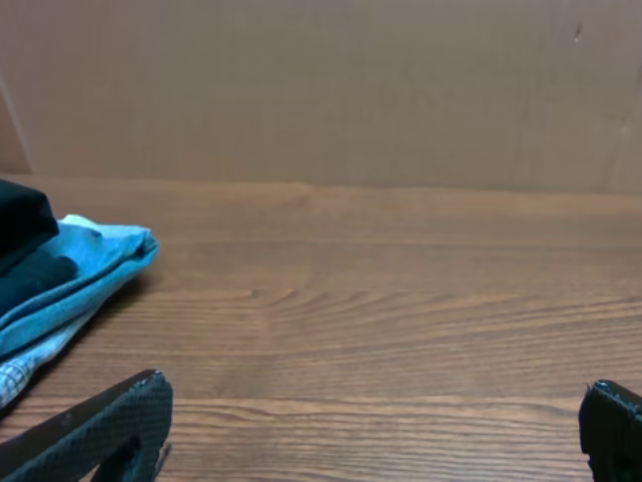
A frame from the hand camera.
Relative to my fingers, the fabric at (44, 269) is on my left.
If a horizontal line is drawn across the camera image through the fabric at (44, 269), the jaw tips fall below it.
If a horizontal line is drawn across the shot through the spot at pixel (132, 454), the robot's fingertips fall above it.
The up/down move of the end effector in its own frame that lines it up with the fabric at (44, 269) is 7 centimeters down.
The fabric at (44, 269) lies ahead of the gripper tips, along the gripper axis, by 18 centimeters.
